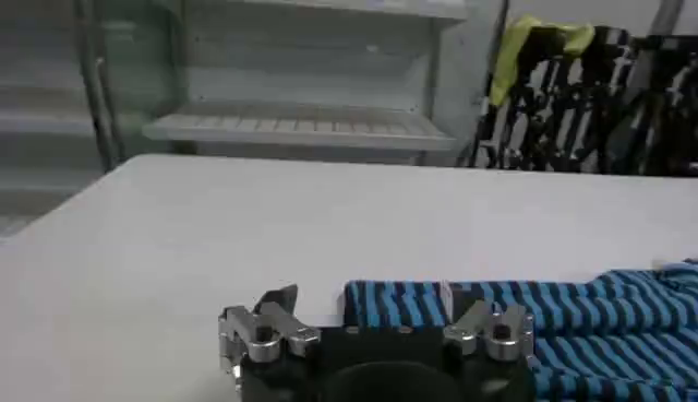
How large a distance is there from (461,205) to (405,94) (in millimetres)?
960

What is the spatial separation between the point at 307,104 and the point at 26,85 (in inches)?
38.32

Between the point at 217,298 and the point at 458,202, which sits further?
the point at 458,202

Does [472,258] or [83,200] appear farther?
[83,200]

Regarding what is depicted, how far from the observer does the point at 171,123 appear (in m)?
1.047

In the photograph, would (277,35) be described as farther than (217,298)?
Yes

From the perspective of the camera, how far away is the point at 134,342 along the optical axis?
10.06 inches

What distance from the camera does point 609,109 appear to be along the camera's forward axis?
141.9 centimetres

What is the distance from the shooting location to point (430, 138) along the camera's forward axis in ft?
3.522

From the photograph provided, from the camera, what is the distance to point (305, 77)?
1.316 m

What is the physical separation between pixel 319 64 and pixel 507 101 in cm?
66.6

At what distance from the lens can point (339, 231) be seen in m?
0.423

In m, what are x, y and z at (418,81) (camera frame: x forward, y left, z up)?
(1.357, -0.257, 0.468)

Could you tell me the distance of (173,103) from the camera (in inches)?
48.34

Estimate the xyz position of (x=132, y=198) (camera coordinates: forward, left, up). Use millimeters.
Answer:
(462, 281, 9)

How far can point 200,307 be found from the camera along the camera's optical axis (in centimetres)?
29.2

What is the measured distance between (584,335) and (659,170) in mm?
1386

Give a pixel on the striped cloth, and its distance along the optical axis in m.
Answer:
(544, 316), 0.283 m
